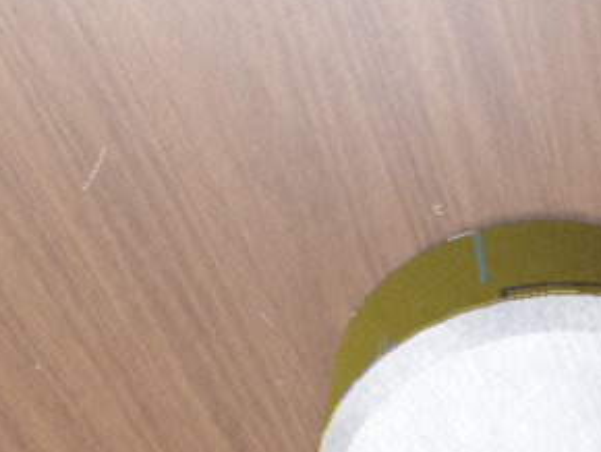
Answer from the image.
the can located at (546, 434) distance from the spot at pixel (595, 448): 0.009m
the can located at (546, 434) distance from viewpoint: 0.123m
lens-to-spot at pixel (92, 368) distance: 0.174m
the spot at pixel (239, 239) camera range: 0.155m
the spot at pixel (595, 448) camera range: 0.123m
